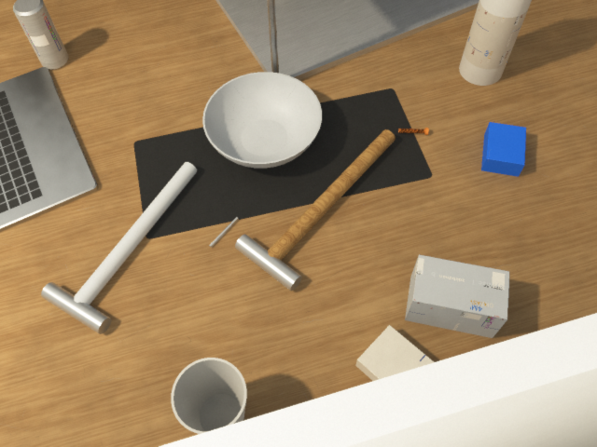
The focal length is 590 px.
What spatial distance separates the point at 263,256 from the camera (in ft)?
2.83

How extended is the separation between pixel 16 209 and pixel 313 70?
1.858ft

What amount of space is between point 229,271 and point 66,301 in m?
0.24

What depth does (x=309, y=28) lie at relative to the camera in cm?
112.4

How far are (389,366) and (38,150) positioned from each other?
680 mm

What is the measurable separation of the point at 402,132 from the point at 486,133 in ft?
0.45

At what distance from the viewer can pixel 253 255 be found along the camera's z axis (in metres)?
0.87

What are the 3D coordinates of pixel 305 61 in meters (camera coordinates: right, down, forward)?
(0.012, -0.297, 1.079)

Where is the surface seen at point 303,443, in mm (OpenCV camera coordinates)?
(2, 82, 220)

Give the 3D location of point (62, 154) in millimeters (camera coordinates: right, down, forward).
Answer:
(-402, -118, 983)

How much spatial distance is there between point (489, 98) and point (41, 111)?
2.609ft

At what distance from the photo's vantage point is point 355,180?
3.097ft

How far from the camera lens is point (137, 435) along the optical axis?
76.2cm

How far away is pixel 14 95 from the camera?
1.05 meters

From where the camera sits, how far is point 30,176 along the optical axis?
95.9 cm

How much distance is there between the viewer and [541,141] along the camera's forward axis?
997mm

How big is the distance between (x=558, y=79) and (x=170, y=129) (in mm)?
693

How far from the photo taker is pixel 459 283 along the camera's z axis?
2.586 ft
